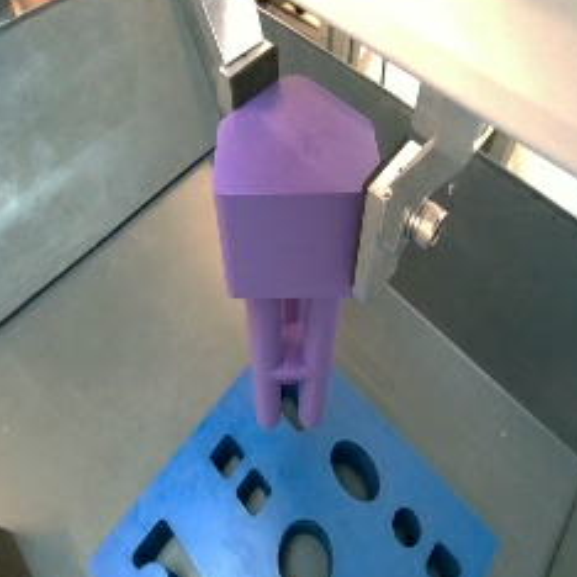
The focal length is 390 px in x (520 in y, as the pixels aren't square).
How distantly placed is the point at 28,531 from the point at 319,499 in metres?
0.269

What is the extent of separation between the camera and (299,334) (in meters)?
0.203

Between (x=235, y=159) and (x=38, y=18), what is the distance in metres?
0.441

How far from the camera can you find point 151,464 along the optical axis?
0.374 meters

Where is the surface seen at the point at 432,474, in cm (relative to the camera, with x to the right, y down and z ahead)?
(12.2, 11.8, 32.0)

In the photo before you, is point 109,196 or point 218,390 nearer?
point 218,390

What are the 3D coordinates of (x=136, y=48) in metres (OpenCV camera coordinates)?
(-0.198, -0.236, 0.503)

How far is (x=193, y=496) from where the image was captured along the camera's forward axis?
1.026 feet

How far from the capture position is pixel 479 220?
13.52 inches

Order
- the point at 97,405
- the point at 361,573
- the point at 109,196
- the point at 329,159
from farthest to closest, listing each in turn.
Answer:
the point at 109,196 > the point at 97,405 > the point at 361,573 > the point at 329,159

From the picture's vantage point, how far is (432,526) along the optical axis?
30.2 cm

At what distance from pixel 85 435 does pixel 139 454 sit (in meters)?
0.061

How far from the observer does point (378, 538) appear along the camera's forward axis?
0.982 feet

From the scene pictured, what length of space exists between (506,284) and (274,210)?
1.026ft

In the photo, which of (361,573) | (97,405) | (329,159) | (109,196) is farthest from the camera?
(109,196)

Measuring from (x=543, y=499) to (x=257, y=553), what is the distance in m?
0.274

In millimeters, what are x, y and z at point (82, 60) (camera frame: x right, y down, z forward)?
(-247, -206, 462)

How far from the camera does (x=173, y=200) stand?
52.9 centimetres

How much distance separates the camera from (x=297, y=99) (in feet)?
0.447

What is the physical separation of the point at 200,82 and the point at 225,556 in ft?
1.535

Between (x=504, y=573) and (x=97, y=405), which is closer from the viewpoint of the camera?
(x=504, y=573)

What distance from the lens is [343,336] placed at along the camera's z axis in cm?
43.6

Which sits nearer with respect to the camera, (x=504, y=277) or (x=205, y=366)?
(x=504, y=277)
